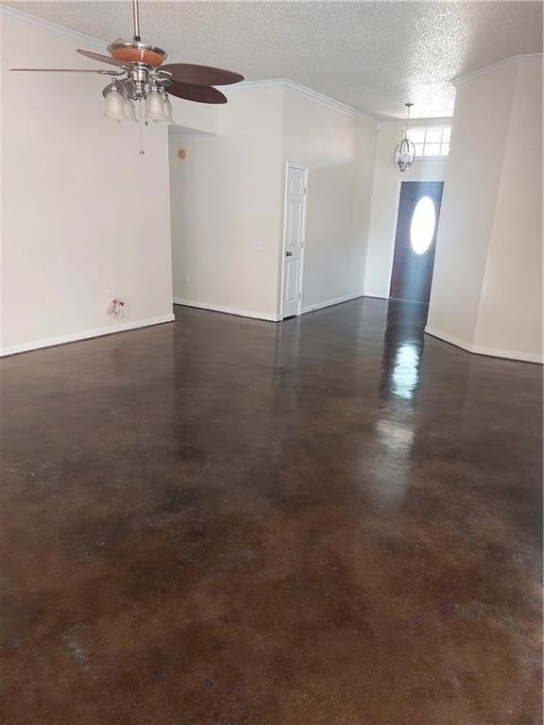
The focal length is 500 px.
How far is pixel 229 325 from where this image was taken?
6645 mm

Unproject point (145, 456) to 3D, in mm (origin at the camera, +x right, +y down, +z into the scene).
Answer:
(-790, 589, 3131)

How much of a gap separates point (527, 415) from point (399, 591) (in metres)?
2.54

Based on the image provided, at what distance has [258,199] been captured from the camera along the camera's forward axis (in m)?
6.68

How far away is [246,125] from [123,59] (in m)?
4.28

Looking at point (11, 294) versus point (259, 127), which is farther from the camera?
point (259, 127)

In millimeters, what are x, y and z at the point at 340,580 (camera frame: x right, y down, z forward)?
(294, 936, 2148)

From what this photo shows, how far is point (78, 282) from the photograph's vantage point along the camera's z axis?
213 inches

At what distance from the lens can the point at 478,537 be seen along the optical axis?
2475 millimetres

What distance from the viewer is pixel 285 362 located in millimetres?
5164

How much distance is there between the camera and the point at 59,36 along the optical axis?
466 cm

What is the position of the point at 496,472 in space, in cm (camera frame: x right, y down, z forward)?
(140, 69, 312)

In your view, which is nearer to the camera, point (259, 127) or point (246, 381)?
point (246, 381)

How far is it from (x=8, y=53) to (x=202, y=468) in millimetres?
4067

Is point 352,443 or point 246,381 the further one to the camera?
point 246,381

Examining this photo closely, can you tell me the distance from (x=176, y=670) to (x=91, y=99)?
5.25 m

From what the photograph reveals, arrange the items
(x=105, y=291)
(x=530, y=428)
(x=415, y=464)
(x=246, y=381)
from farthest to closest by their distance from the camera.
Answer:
1. (x=105, y=291)
2. (x=246, y=381)
3. (x=530, y=428)
4. (x=415, y=464)

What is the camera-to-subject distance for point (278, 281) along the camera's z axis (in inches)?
268

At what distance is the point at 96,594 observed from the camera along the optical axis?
79.4 inches

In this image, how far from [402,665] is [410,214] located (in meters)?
8.11

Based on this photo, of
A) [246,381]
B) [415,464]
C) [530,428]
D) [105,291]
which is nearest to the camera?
[415,464]

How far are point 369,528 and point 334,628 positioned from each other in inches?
26.7

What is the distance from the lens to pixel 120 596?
79.4 inches
